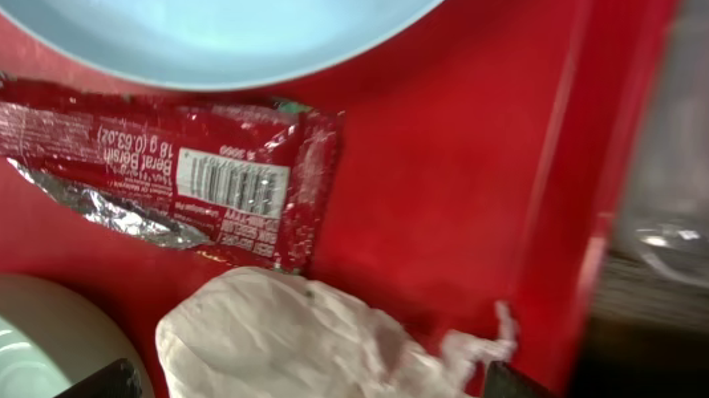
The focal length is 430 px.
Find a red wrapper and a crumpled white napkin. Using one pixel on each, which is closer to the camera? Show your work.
Red wrapper: pixel (130, 159), depth: about 12.6 cm
Crumpled white napkin: pixel (290, 357), depth: about 10.5 cm
Compare the depths: 10.5 < 12.6
Answer: crumpled white napkin
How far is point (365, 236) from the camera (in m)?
0.139
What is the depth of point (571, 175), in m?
0.124
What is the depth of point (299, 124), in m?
0.131
